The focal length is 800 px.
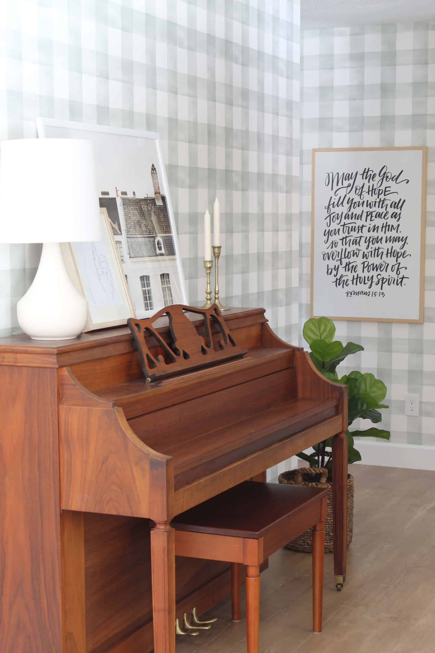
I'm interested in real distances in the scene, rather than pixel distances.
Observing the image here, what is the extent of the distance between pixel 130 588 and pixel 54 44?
1.71 m

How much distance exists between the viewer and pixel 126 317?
2.62 metres

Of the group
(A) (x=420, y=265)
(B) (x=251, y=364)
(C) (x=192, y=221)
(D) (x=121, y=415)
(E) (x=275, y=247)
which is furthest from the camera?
(A) (x=420, y=265)

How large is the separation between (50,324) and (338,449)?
1458 mm

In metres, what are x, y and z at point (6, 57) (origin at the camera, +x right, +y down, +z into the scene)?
(-0.61, -0.78, 2.32)

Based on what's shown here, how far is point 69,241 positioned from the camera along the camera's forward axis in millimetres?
2150

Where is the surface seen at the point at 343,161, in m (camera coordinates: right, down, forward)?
(0.76, -1.00, 4.84)

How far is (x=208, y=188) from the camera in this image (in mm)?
3424

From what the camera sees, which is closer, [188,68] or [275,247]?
[188,68]

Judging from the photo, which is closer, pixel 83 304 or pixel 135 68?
pixel 83 304

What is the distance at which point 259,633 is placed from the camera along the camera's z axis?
2748 millimetres

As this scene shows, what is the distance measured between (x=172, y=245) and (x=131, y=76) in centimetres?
63

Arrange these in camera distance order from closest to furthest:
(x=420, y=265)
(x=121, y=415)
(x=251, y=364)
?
1. (x=121, y=415)
2. (x=251, y=364)
3. (x=420, y=265)

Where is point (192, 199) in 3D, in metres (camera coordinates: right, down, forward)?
(-0.11, -0.53, 3.31)

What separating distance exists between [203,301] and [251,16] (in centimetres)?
136

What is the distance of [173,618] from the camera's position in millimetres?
2098

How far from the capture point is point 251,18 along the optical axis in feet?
12.1

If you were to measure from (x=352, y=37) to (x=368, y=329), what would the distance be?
175cm

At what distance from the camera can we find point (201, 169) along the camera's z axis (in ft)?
11.0

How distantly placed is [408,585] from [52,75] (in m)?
2.30

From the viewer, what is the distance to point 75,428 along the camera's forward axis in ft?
6.75

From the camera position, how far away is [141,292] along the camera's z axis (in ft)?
9.11

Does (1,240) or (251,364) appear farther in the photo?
(251,364)
